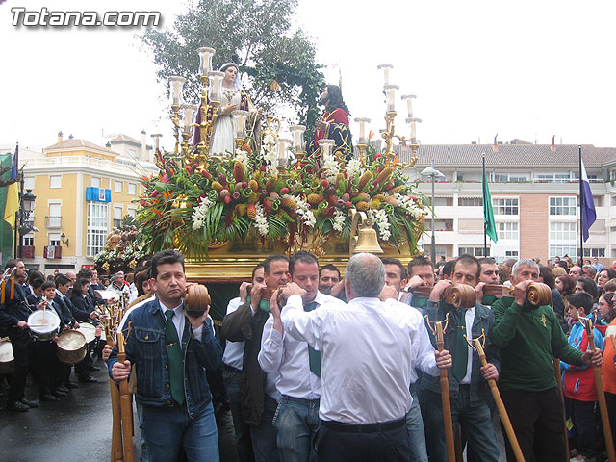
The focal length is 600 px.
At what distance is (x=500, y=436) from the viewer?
6906 mm

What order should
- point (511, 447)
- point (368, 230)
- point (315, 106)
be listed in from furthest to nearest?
point (315, 106), point (368, 230), point (511, 447)

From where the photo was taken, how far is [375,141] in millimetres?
9078

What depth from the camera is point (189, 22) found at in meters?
19.0

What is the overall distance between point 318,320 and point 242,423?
1.77 metres

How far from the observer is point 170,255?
4.06 meters

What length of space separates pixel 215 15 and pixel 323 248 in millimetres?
14070

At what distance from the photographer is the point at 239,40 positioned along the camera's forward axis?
18.8 meters

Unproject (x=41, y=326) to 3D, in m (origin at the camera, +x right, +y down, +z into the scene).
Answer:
(-3.83, 1.38, 8.60)

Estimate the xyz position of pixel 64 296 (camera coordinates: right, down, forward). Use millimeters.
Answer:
(-4243, 1151, 10438)

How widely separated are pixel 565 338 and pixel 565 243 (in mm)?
44815

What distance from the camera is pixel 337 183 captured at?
6.62 metres

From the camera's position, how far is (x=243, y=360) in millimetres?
4492

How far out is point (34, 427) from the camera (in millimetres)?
7570

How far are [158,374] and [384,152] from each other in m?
4.68

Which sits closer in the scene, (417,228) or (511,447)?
(511,447)

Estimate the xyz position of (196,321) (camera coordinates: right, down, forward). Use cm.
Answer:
(-72, 59, 388)

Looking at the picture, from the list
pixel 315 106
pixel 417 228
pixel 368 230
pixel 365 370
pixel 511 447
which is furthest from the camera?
pixel 315 106

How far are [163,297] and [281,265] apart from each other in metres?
0.89

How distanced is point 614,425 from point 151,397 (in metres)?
4.52

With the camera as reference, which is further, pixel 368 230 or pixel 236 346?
pixel 368 230

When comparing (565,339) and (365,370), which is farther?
(565,339)

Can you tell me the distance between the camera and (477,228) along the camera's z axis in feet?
147
